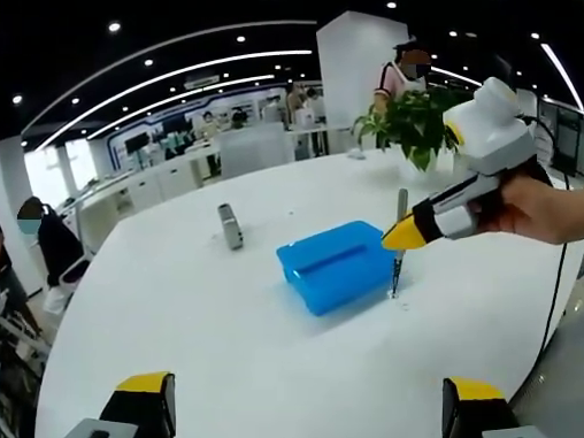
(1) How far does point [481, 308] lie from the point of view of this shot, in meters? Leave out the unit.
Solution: 0.253
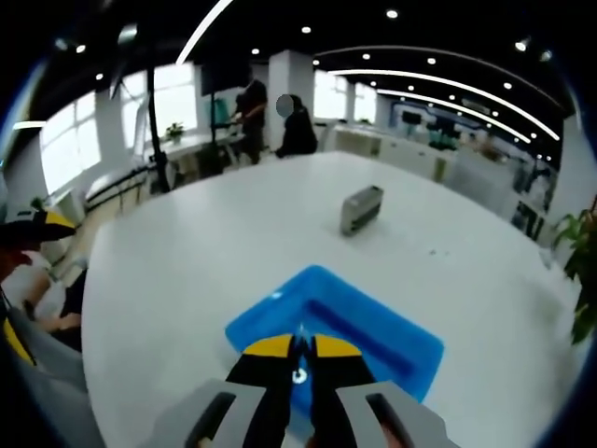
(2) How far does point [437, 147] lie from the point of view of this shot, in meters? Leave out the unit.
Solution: 3.277
